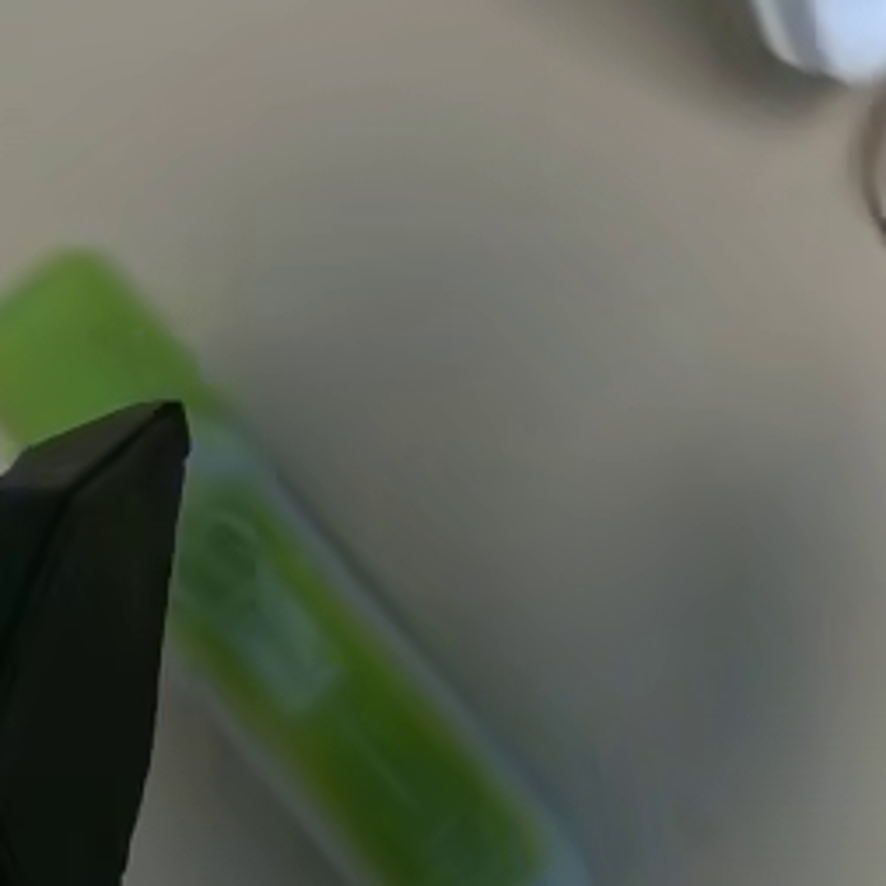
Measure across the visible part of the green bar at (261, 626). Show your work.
Physical size ~ 2.4 cm
Edges: (196, 677), (346, 561)
Apparent size = sqrt((346 - 196)**2 + (677 - 561)**2) = 190 px
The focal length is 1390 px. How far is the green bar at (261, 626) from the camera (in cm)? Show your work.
Depth = focal length * physical size / apparent size = 1390 * 2.4 / 190 = 17.6 cm
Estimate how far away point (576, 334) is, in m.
0.192
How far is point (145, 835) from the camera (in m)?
0.177
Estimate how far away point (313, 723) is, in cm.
17.3
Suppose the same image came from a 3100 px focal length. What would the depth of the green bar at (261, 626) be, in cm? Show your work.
Depth = focal length * physical size / apparent size = 3100 * 2.4 / 190 = 39.2 cm
